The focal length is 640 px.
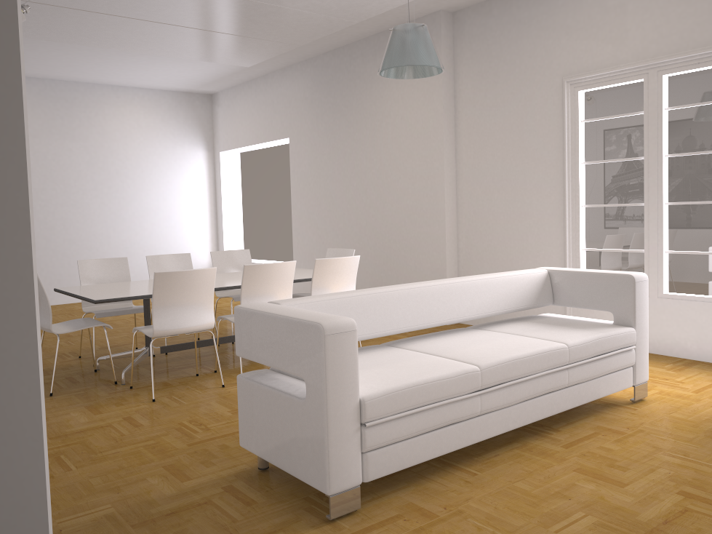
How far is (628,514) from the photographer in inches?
107

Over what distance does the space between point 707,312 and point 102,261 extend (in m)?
5.46

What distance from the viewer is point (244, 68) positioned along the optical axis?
31.5 ft

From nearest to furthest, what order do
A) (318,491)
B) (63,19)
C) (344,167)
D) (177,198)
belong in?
(318,491) → (63,19) → (344,167) → (177,198)

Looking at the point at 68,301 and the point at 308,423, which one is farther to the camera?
the point at 68,301

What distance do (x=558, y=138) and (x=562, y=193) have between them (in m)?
0.54

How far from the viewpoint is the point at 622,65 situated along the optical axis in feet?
18.3

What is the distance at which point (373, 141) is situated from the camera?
26.6 feet

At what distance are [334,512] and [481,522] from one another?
2.01 ft

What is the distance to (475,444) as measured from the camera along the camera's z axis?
3593 mm

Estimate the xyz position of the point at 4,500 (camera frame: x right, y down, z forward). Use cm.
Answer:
(-11, 7, 20)

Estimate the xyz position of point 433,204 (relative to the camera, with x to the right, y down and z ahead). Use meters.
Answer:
(0.88, -0.71, 7.34)

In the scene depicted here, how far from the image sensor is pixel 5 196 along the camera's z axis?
0.63 feet

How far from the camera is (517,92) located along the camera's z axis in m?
6.52

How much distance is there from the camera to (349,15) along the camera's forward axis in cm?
657

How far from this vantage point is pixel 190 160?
11.4 metres

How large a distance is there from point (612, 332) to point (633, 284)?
39 centimetres

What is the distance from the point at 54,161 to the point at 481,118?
681 cm

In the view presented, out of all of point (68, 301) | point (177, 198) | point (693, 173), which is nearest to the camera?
point (693, 173)

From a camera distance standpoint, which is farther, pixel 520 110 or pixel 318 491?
pixel 520 110

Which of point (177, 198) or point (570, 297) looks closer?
point (570, 297)

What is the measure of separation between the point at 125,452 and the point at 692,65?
5.05 meters

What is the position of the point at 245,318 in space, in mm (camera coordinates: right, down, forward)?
(-541, 250, 3169)
